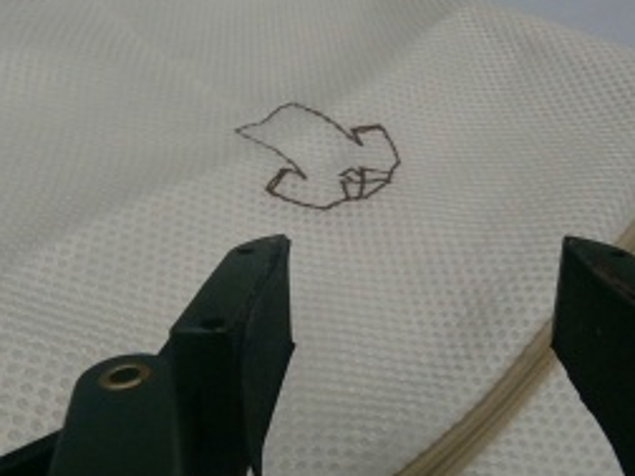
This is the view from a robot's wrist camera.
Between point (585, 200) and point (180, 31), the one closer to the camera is point (585, 200).
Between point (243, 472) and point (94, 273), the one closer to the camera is point (243, 472).
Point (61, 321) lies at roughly 176 millimeters from the camera.
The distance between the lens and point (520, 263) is 198 millimeters.
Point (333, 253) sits 202 millimeters from the camera.
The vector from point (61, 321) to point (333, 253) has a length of 91 millimeters.
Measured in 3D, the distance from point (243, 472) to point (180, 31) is 273 millimeters.
